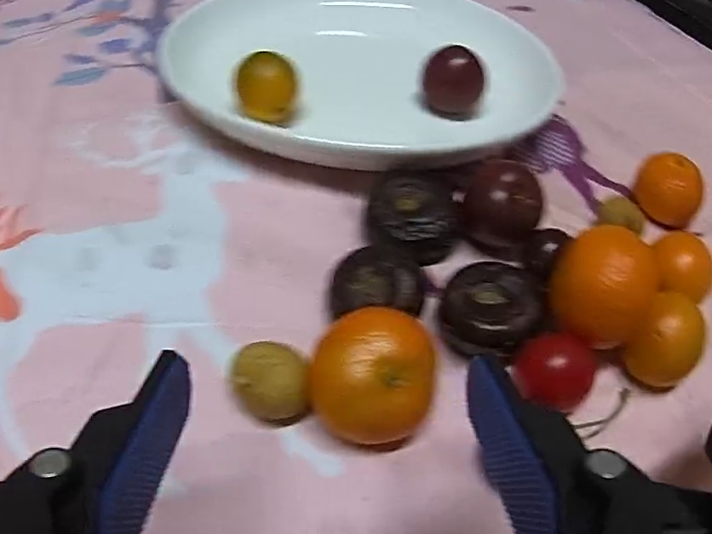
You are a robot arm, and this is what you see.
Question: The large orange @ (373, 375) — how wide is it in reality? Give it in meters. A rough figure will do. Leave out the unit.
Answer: 0.04

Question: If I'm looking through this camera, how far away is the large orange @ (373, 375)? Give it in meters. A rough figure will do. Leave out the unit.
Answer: 0.15

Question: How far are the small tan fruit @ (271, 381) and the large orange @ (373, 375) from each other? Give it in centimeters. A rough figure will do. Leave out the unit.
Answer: 3

